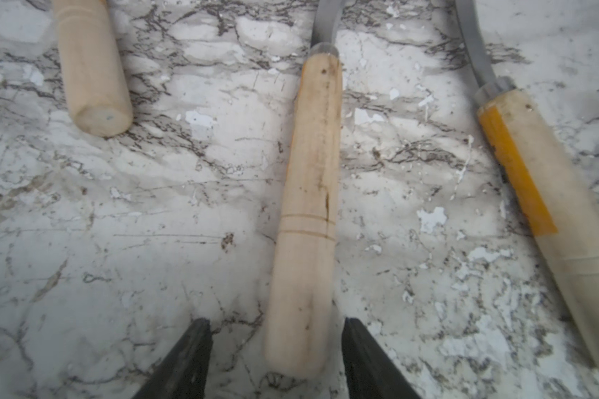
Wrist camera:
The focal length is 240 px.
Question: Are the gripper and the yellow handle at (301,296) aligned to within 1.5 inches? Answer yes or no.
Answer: yes

